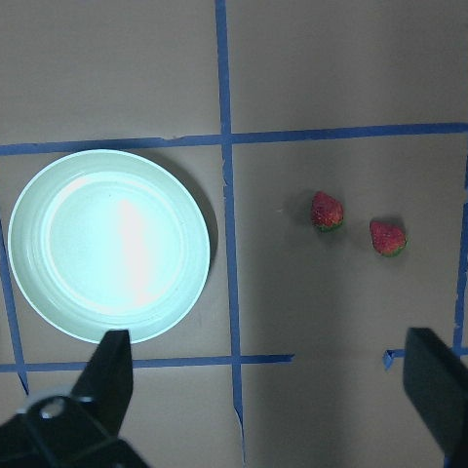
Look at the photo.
Suppose the strawberry at (327, 210) were carried across to the other side of the gripper. Would the gripper then be to the left of it, as the camera sees it? Answer: no
Where would you grab the plate at (107, 239), its left or right side, to pull it out toward the nearest side edge of the image? Answer: left
Quick one, camera's view: which side of the strawberry at (327, 210) is farther from the gripper, left or right? Answer: right
To tow the plate at (107, 239) further from the centre of the photo, which side of it should the rope be tied to, right or left? Answer: left
